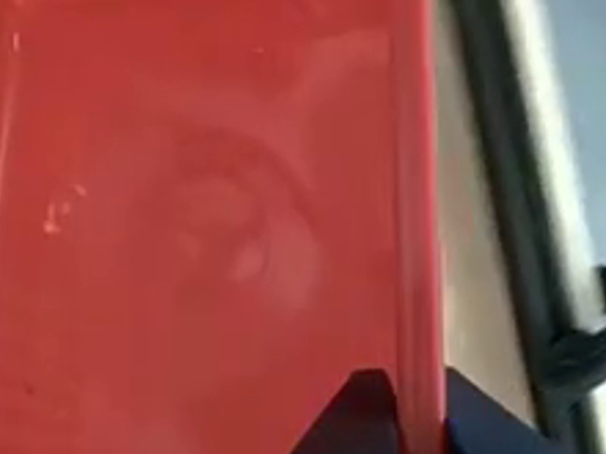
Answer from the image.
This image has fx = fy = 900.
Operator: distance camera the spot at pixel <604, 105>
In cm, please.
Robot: Estimated at 138.5 cm.
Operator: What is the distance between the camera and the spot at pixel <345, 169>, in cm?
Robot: Looks like 18.4 cm.
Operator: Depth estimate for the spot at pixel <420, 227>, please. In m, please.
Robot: It's about 0.097 m away.
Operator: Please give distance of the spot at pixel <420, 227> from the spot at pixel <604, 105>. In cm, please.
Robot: I'd say 137.9 cm.
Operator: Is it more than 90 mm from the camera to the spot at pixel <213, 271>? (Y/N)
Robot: Y.
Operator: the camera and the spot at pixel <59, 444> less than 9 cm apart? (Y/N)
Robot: N.
